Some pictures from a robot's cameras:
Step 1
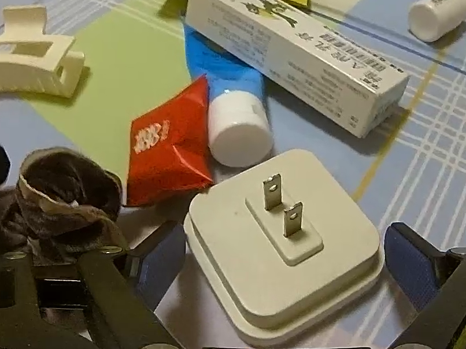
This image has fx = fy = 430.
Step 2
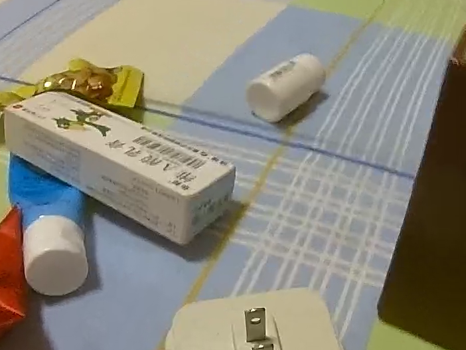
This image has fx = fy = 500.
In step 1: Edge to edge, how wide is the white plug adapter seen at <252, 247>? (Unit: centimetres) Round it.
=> 5
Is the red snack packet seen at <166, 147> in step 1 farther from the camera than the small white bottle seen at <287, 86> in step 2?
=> no
